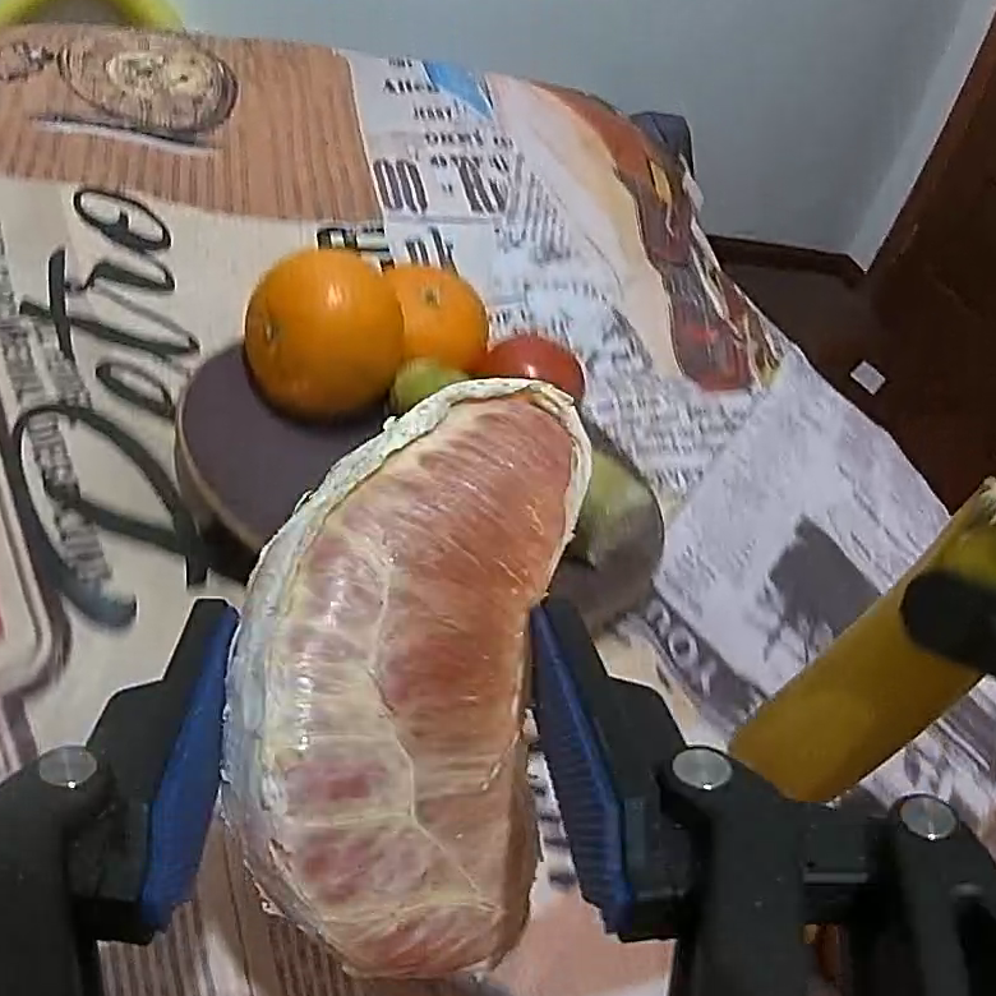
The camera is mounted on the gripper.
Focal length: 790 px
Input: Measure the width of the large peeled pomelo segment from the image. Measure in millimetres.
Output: 39 millimetres
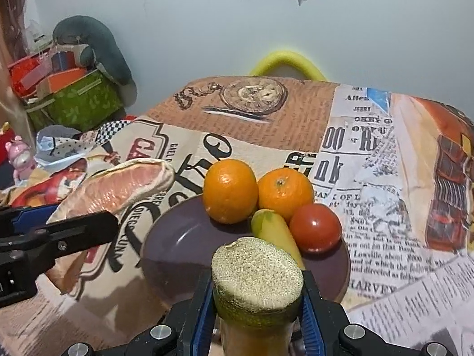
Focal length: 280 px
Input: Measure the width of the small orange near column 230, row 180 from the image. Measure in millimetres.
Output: 55 millimetres
